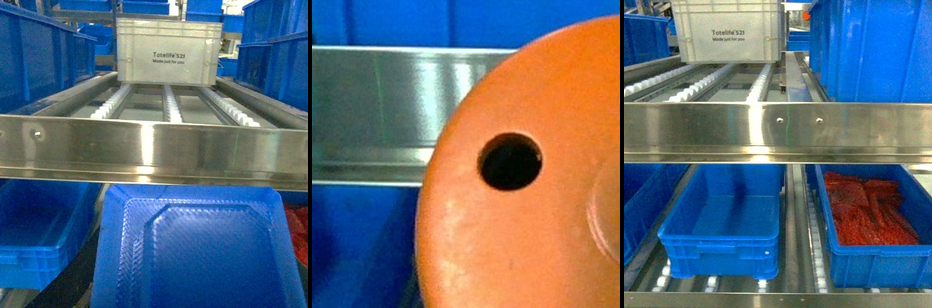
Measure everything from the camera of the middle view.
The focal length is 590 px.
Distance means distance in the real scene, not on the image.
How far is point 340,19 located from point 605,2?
16.4 cm

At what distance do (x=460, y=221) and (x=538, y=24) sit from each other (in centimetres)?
30.4

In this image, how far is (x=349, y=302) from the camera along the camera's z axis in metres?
0.784

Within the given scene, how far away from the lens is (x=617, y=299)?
0.237 feet

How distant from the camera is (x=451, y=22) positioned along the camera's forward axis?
37.1 centimetres

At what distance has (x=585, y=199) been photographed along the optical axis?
77 millimetres

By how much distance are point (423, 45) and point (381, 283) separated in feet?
1.989

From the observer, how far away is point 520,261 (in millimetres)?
75

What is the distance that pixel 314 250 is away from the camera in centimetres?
112.5

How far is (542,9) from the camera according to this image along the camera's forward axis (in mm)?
360

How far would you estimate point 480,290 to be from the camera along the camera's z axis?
0.243ft

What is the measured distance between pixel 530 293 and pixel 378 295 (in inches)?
33.80

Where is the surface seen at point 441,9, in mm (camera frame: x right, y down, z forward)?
(-15, -89, 366)

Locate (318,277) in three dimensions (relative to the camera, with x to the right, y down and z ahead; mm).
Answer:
(-254, 216, 1088)

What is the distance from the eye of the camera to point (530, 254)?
7.5 cm

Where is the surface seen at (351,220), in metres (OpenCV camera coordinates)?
(-0.199, 0.117, 1.090)
